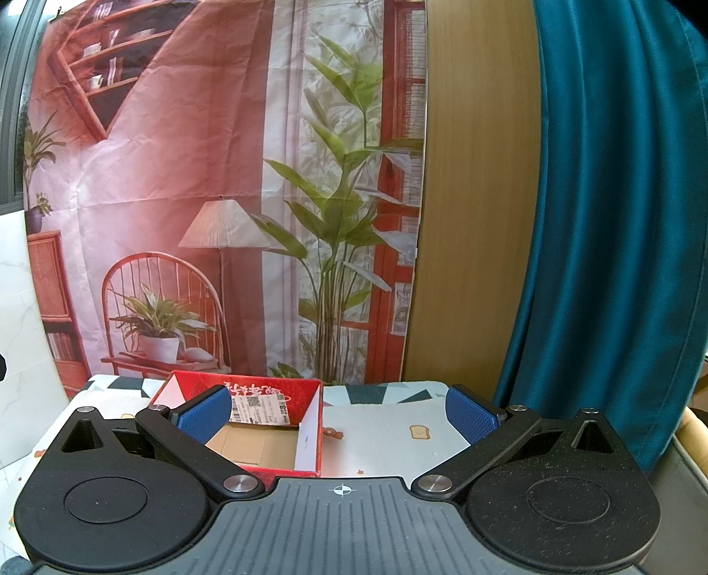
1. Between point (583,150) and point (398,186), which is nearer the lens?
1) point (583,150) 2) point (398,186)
1
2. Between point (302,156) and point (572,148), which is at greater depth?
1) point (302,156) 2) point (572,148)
1
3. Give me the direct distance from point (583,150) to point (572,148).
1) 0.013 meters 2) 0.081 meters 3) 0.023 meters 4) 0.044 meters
4
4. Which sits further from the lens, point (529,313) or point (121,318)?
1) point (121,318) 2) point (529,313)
1
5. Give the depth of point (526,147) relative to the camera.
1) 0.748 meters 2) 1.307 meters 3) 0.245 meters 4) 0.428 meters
1
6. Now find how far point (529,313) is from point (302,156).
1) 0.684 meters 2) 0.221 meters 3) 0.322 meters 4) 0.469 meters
1
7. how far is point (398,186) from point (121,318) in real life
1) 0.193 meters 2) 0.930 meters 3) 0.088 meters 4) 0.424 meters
2
